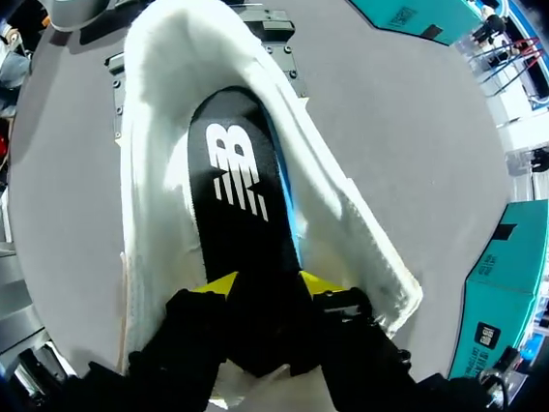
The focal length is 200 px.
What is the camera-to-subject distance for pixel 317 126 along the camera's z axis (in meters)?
0.165

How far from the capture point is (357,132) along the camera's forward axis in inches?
6.71

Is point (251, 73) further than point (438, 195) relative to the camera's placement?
No

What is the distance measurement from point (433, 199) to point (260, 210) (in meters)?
0.204

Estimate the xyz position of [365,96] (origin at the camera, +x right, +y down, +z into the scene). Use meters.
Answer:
(0.095, -0.112, 0.174)

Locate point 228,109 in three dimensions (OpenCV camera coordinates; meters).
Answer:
(-0.025, -0.054, 0.104)

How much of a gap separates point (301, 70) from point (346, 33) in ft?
0.351

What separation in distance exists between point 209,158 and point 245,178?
25 mm

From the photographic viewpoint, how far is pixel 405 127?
181 millimetres

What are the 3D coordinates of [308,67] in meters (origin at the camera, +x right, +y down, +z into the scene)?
(0.035, -0.135, 0.166)

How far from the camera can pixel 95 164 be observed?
13.3cm

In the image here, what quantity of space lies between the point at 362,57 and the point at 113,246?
1.059 ft

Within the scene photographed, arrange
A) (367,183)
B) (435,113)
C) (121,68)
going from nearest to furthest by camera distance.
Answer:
(121,68) < (367,183) < (435,113)

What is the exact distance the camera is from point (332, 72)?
0.169 m

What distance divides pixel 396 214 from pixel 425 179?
6.3cm

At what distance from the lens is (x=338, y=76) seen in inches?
6.71

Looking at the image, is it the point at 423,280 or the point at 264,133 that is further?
the point at 423,280

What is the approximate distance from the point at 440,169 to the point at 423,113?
0.073 meters

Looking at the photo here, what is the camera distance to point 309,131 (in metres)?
0.070

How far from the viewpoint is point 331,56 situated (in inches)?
6.71

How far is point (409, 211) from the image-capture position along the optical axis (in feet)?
0.581

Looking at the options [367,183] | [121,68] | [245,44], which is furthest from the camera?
[367,183]
